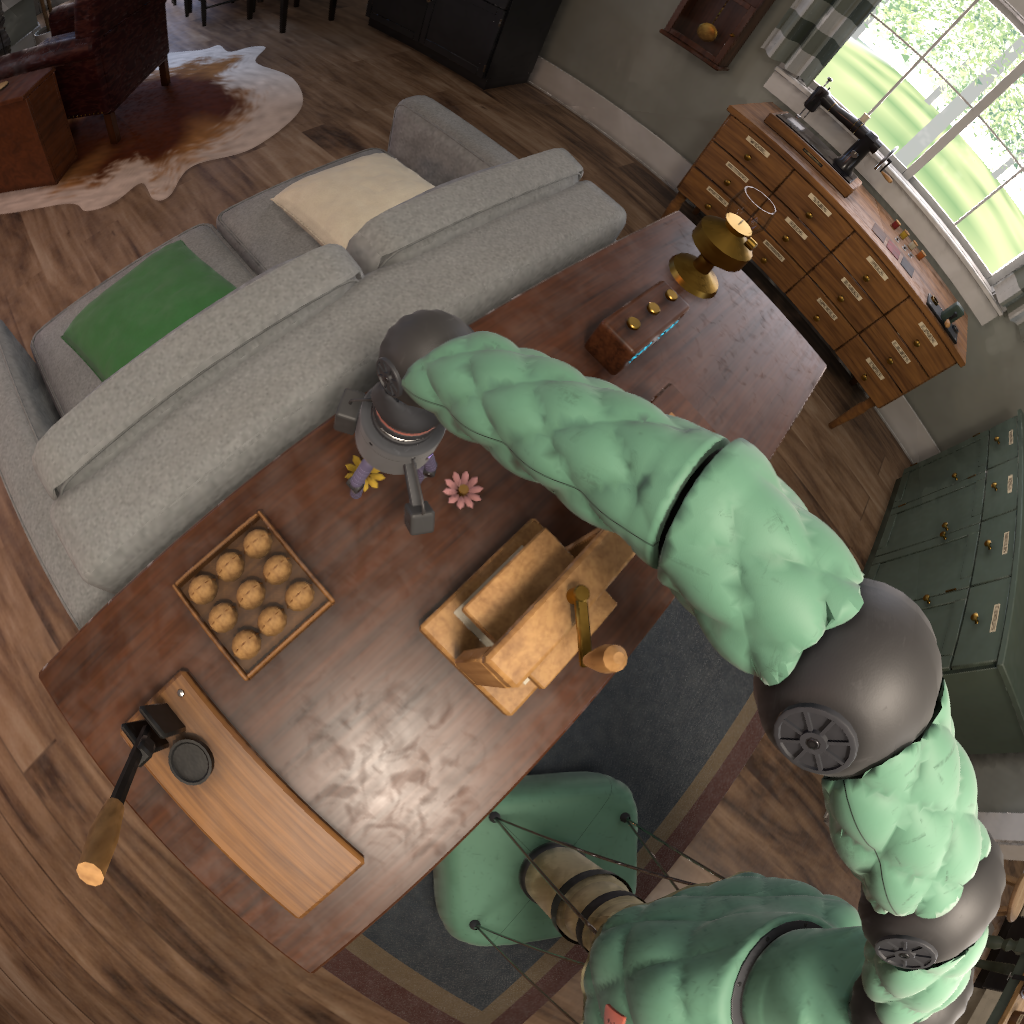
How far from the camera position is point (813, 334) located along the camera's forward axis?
7.607 ft

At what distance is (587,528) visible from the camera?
697 millimetres

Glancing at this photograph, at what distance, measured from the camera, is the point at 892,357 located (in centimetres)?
163.2

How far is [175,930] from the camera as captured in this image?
2.843 ft

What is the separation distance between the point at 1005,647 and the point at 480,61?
3341 mm

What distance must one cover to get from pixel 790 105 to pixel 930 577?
6.853 ft

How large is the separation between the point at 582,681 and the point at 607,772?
0.922 m

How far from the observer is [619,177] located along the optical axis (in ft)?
7.322

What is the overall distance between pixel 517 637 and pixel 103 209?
2.323m

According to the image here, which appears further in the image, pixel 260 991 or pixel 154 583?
pixel 260 991

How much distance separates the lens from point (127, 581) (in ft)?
1.883

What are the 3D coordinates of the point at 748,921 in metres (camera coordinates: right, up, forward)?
(0.267, -0.463, 0.415)

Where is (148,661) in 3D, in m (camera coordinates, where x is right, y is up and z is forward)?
(-0.422, -0.174, 0.483)

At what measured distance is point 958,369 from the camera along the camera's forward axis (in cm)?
181.6

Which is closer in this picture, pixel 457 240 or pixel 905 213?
pixel 457 240

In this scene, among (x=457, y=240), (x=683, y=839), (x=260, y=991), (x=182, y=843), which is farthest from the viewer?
(x=683, y=839)

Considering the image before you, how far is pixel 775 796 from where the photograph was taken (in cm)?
149.0

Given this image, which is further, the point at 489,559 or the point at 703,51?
the point at 703,51

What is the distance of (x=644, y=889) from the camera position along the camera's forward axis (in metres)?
1.270

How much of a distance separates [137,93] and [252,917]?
3.390 meters

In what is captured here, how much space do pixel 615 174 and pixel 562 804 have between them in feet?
8.872

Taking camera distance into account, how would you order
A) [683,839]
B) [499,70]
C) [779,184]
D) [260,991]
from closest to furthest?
[260,991] → [683,839] → [779,184] → [499,70]

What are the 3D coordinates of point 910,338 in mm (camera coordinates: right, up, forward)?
(1547, 673, 1522)
